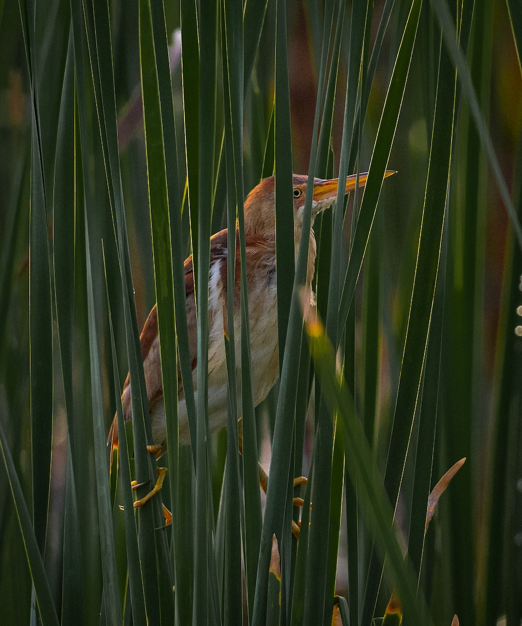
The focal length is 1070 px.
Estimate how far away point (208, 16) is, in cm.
35.4
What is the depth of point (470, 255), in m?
0.439
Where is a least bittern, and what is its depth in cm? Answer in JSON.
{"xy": [218, 314], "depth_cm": 55.1}
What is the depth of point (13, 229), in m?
0.444
